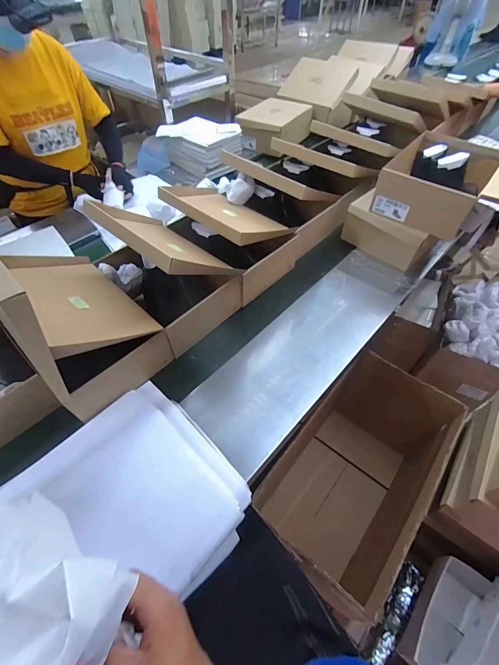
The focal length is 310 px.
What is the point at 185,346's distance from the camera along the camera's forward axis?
31.66 inches

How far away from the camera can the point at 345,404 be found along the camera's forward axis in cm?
128.3

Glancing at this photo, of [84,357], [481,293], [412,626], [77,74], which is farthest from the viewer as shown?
[481,293]

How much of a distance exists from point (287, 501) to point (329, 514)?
173 millimetres

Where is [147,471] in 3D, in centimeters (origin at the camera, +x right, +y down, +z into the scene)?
(-19.9, 27.3, 59.7)

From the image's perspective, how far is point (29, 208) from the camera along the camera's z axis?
1187 mm

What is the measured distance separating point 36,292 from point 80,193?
82.0cm

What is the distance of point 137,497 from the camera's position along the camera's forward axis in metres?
0.571

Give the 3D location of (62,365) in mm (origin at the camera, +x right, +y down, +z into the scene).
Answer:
(-337, 59, 552)

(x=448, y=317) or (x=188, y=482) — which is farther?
(x=448, y=317)

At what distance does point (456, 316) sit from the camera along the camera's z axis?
135.5 cm

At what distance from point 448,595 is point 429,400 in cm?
56.3

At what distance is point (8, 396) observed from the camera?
24.38 inches

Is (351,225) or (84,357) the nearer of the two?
(84,357)

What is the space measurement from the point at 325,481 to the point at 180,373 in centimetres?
88.9

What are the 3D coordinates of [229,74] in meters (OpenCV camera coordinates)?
(-0.099, -1.264, 1.494)

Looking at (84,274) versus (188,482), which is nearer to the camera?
(188,482)

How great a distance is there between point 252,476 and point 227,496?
0.076 meters

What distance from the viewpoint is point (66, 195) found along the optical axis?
3.944 feet

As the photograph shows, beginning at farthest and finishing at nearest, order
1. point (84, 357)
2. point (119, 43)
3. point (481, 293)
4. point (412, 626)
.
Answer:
point (119, 43) → point (481, 293) → point (412, 626) → point (84, 357)

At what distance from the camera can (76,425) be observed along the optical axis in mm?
665

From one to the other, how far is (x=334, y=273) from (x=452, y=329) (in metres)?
0.640

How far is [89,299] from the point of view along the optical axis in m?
0.717
